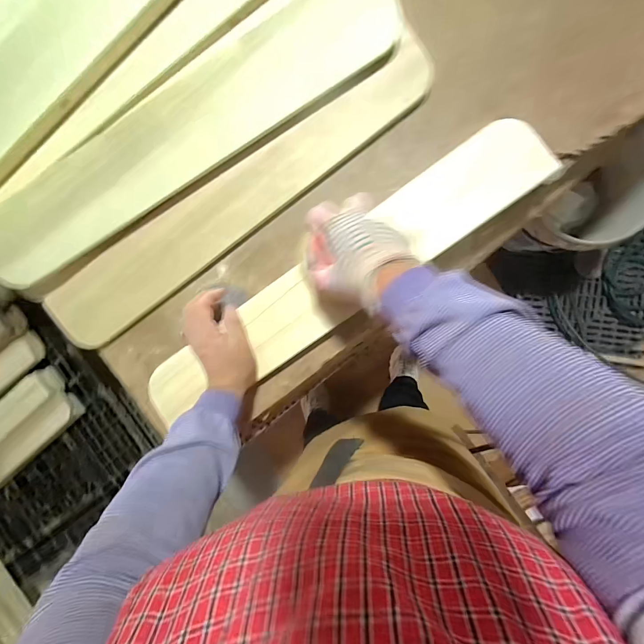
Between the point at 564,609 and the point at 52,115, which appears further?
the point at 52,115

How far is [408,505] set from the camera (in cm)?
21.2

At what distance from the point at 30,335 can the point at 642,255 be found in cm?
209.9

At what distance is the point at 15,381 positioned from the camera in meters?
1.09

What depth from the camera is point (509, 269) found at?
46.83 inches

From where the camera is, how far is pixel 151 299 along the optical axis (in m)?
0.49

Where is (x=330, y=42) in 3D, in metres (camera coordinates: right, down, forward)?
(0.011, -0.353, 0.430)

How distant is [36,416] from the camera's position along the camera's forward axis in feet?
3.70

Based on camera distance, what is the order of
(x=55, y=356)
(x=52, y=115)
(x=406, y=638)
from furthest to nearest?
(x=55, y=356), (x=52, y=115), (x=406, y=638)

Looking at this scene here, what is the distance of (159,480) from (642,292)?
1.57 metres

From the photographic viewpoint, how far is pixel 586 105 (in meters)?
0.44

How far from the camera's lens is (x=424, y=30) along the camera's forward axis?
1.406ft

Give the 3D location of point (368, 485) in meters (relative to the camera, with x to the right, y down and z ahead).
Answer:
(0.034, 0.120, 0.250)

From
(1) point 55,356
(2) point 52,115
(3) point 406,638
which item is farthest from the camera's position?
(1) point 55,356

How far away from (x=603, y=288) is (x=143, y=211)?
143.8cm

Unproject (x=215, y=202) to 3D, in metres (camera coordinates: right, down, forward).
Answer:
(-0.145, -0.164, 0.466)

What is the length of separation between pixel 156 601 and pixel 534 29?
0.69 m

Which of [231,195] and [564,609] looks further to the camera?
[231,195]

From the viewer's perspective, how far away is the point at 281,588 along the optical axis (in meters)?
0.15

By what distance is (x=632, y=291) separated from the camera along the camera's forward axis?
1.20 metres

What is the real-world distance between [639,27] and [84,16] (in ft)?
2.34

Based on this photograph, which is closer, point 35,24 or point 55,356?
point 35,24

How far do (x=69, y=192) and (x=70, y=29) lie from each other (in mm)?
204
